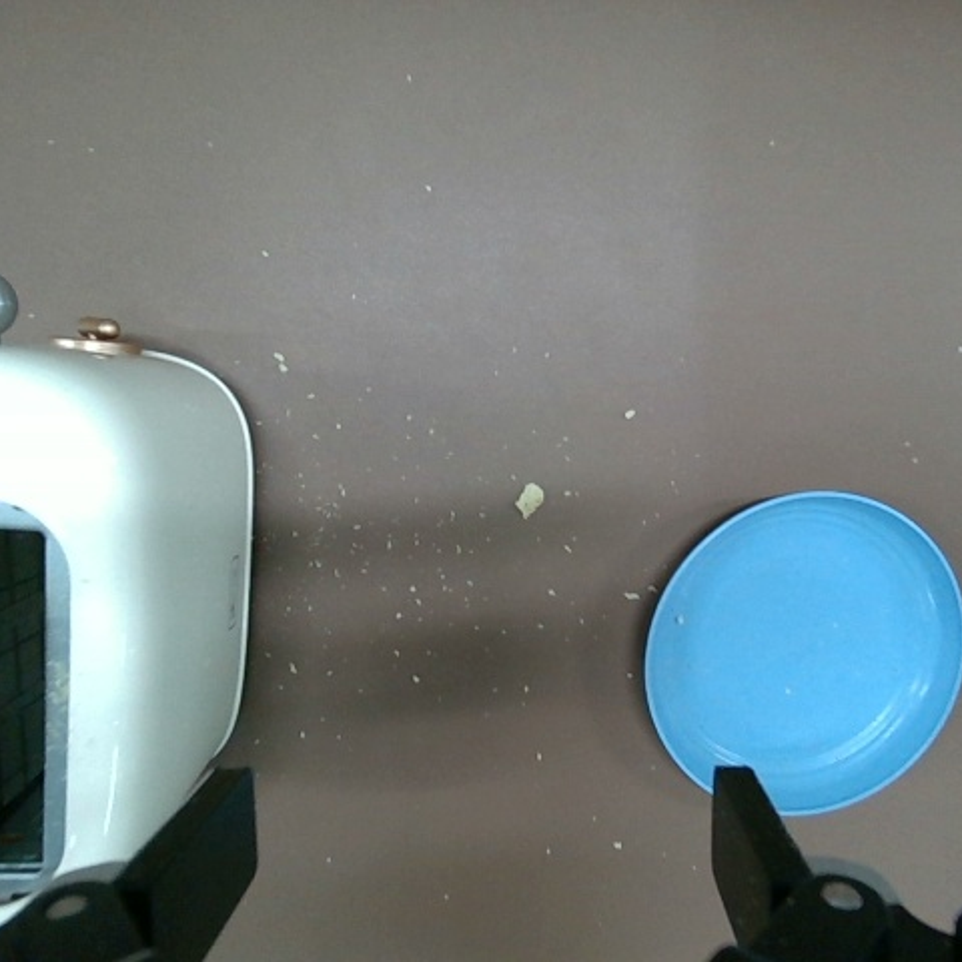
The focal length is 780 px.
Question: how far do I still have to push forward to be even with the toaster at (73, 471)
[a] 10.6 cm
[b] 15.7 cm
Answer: a

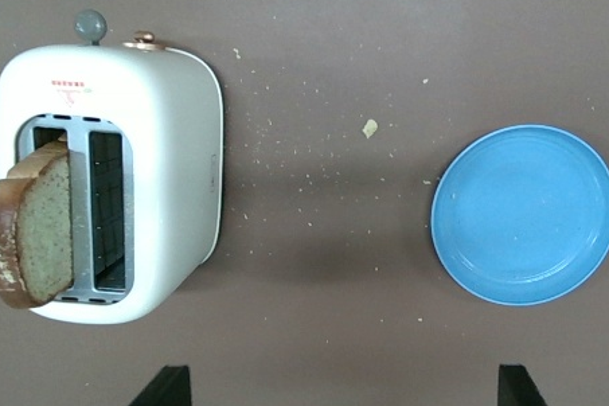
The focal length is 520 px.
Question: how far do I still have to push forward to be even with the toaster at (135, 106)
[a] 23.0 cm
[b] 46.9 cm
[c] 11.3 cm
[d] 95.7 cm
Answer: a

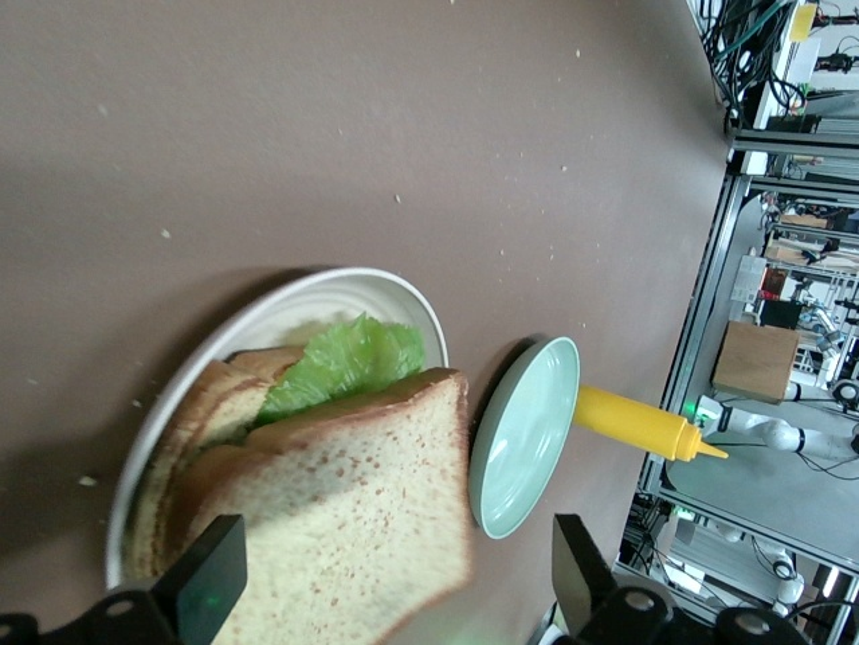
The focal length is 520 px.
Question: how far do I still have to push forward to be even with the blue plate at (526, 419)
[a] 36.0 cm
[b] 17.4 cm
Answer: a

